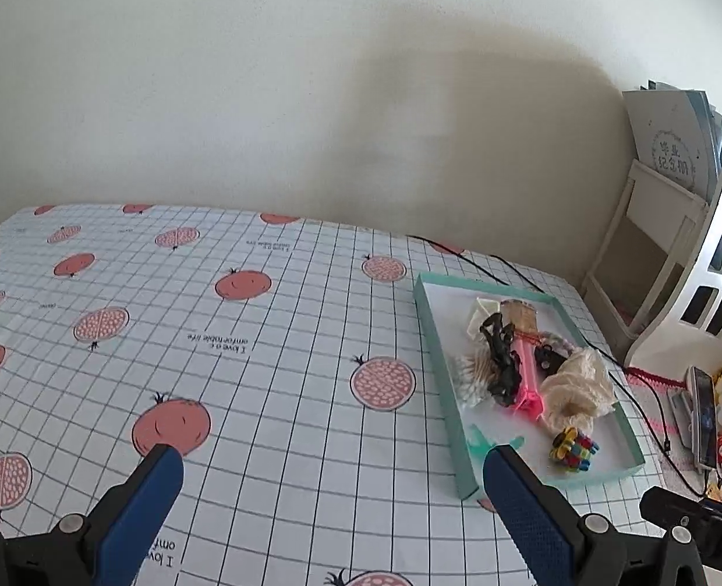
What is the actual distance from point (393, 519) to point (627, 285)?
2.522ft

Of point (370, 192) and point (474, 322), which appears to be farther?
point (370, 192)

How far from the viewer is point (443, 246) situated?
61.0 centimetres

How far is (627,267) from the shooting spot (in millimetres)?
647

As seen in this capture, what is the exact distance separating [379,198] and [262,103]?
0.28m

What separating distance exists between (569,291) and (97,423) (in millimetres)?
729

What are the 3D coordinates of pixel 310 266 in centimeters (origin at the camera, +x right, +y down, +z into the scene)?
(-7.0, -3.8, 49.3)

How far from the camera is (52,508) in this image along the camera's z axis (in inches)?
6.30

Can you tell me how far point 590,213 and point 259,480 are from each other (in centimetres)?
74.8

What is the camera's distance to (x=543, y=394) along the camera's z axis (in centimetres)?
32.7

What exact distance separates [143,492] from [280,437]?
0.696ft

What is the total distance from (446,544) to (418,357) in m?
0.20

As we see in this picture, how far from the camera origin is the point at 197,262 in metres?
0.46

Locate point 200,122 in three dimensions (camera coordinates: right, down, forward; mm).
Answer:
(-299, -344, 589)

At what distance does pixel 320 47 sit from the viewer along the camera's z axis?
515 millimetres

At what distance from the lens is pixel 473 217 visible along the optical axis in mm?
670

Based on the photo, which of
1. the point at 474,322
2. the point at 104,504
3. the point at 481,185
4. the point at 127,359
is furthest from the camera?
the point at 481,185

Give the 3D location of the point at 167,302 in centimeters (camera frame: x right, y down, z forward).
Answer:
(-22.9, 0.6, 38.2)

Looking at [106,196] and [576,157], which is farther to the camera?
[106,196]

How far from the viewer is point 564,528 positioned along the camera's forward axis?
59mm

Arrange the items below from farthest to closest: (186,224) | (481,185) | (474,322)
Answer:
(481,185)
(186,224)
(474,322)

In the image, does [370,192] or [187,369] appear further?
[370,192]

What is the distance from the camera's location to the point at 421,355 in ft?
1.25
